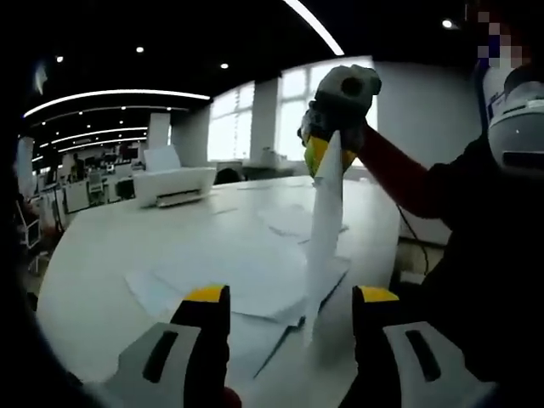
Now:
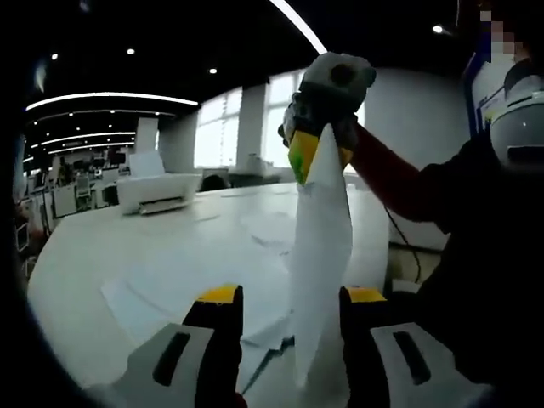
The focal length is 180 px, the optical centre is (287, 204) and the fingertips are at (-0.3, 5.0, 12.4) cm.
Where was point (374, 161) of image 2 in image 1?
[385, 162]
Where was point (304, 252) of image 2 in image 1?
[319, 243]
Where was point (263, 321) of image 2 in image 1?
[282, 302]
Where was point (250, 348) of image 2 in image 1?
[269, 324]
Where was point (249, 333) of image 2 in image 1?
[268, 312]
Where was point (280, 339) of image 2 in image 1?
[298, 317]
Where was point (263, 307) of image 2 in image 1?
[282, 290]
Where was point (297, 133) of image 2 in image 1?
[312, 138]
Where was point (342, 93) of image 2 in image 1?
[352, 102]
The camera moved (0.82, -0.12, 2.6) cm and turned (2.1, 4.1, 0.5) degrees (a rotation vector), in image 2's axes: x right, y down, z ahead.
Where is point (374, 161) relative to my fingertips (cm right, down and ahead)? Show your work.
Match in image 1: (385, 162)
Lens distortion: too large to triangulate
Depth by eye ≈ 29.5 cm
Right of the camera ≈ 15.9 cm
Down from the camera ≈ -7.7 cm
From the fingertips = (right, down, depth) - fingertips = (15.9, -7.7, 29.5) - (-0.3, 5.0, 12.4) = (16.2, -12.7, 17.1) cm
If I closed now, would that point be between the fingertips? no
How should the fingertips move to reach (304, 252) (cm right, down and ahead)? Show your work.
Match in image 1: (319, 243)
Lens distortion: small
Corrected for the turn = (319, 243) rotated by (-2.1, -4.1, -0.5) degrees = (306, 249)
Disparity in y = 249 - 252 = -3 px, too small to triangulate
Depth by eye ≈ 12.7 cm
Right of the camera ≈ 1.3 cm
Down from the camera ≈ 3.5 cm
From the fingertips = (right, down, depth) - fingertips = (1.3, 3.5, 12.7) - (-0.3, 5.0, 12.4) = (1.6, -1.5, 0.3) cm
If I closed now, would that point be between the fingertips? maybe
